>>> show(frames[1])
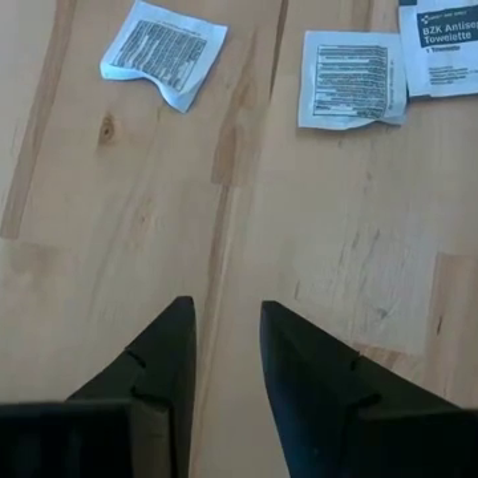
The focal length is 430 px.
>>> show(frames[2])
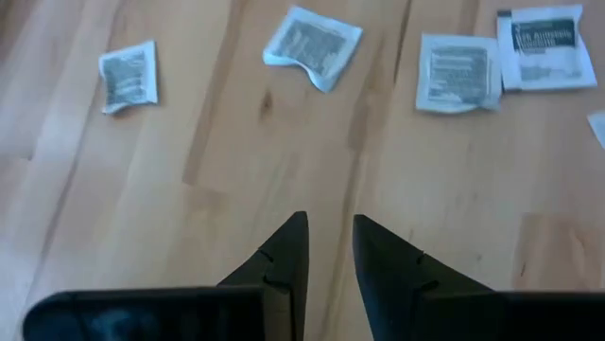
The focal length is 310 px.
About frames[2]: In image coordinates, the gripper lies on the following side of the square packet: left.
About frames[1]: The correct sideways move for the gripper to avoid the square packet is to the right.
